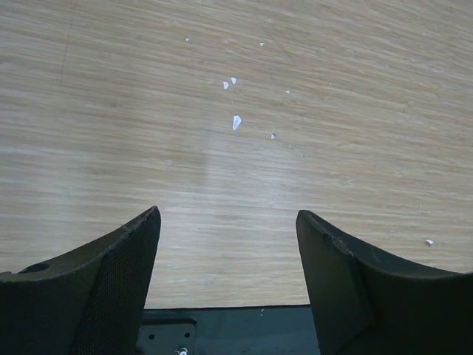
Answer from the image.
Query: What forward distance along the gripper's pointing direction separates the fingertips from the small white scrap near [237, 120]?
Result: 176 mm ahead.
